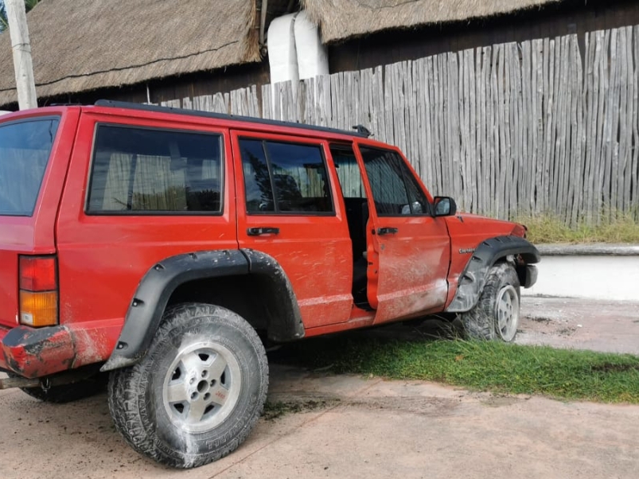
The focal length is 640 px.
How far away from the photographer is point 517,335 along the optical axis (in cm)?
602

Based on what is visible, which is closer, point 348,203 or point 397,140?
point 348,203

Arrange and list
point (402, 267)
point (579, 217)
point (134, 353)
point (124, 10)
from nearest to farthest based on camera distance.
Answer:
point (134, 353) → point (402, 267) → point (579, 217) → point (124, 10)

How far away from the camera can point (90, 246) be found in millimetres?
3074

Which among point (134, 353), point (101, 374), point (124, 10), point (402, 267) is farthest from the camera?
point (124, 10)

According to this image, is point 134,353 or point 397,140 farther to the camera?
point 397,140

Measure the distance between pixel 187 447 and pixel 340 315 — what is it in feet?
4.50

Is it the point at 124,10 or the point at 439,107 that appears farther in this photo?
the point at 124,10

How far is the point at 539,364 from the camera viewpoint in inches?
186

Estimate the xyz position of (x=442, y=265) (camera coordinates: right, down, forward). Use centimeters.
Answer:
(99, 21, 521)

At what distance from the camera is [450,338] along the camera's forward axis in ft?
18.8

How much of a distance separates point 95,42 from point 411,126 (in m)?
8.45

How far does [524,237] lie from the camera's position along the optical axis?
6667mm

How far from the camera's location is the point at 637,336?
574 cm

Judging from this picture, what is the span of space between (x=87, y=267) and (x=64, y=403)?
2.07 meters

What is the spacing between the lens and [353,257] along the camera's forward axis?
4.92m

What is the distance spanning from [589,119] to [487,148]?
1193mm

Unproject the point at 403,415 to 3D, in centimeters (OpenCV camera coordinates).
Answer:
(53, 111, 409)

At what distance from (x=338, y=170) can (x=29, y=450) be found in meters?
2.70

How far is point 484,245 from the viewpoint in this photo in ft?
18.4

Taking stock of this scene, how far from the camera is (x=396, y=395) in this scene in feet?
14.8

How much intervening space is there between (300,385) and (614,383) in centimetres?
217

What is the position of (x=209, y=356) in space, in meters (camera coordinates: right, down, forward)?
(-0.60, 0.64, 3.49)
